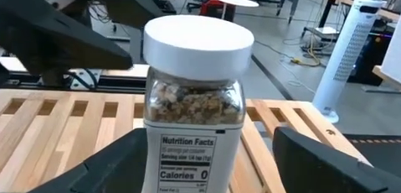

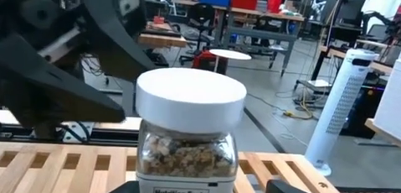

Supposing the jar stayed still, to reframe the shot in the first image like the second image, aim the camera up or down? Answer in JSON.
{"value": "up"}

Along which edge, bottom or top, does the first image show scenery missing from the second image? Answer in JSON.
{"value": "bottom"}

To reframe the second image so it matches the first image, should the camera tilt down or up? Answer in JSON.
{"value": "down"}

